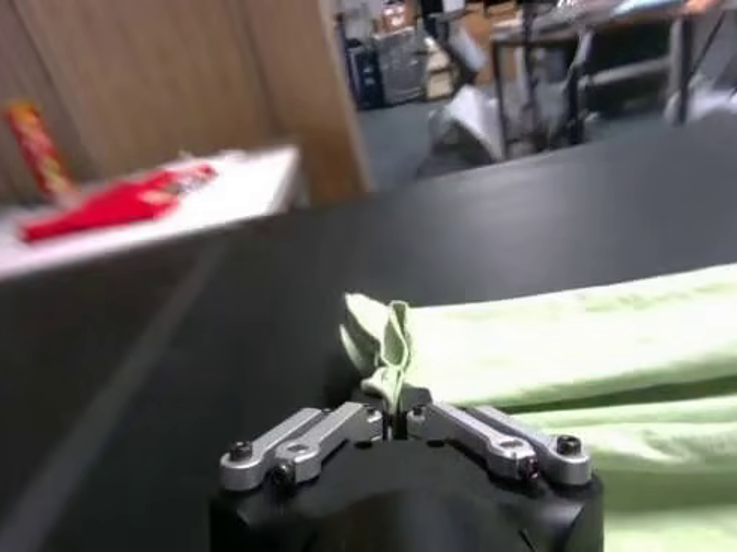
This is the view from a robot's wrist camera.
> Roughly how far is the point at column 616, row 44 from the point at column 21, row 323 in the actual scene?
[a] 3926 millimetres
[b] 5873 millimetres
[a] 3926 millimetres
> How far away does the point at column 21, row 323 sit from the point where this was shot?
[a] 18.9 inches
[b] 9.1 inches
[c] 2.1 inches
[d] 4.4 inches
[a] 18.9 inches
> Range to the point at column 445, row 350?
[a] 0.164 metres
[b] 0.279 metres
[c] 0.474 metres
[b] 0.279 metres
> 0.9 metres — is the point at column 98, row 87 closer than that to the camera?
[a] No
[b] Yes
[a] No
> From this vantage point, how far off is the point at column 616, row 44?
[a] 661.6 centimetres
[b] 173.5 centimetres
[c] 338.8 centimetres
[c] 338.8 centimetres
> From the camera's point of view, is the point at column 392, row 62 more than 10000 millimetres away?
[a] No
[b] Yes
[a] No
